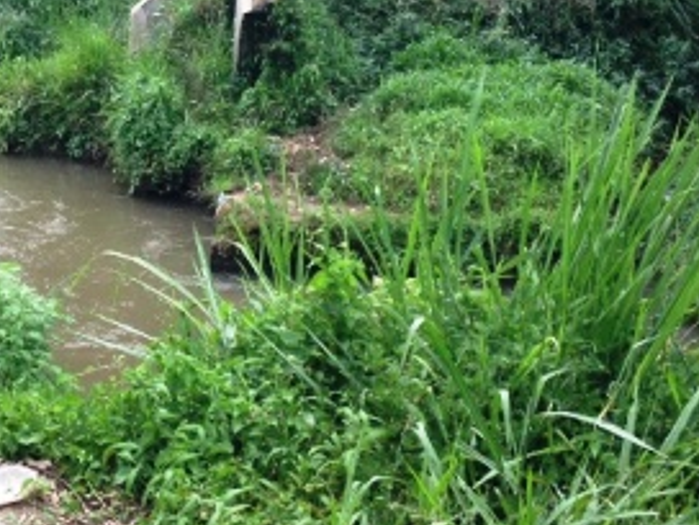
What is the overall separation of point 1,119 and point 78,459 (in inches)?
292

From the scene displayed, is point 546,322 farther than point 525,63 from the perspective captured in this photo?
No

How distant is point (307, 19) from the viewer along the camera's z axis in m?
10.2

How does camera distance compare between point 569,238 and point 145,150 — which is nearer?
point 569,238

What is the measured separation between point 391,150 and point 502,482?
5.41 m

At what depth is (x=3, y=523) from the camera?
12.5ft

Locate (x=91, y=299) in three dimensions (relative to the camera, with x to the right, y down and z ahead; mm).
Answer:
(-1418, 205, 7599)

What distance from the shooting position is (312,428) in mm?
3850

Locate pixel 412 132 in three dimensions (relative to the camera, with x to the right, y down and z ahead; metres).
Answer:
(0.40, -0.84, 8.95)

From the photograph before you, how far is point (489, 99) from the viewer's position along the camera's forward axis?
369 inches

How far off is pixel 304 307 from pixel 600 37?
23.2ft

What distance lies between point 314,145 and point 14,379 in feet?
15.1

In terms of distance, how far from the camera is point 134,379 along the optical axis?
4.22m

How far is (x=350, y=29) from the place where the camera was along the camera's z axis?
10.8 meters

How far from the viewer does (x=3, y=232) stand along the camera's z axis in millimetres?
8936

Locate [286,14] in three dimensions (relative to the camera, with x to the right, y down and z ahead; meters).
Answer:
(-0.46, -1.82, 10.10)

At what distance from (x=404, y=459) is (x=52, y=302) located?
8.66ft

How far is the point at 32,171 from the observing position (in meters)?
10.6

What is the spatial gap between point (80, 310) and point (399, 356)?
3.85 m

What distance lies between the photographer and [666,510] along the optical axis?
3.54 m
